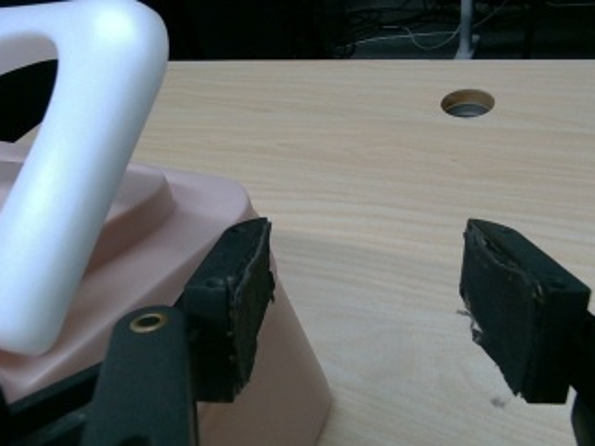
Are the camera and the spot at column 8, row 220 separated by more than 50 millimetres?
yes
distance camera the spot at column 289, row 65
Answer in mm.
518
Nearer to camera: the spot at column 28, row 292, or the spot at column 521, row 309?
spot at column 521, row 309
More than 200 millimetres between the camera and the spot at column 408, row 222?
yes
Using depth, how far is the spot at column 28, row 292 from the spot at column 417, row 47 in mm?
1893
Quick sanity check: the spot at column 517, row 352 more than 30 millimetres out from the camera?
yes
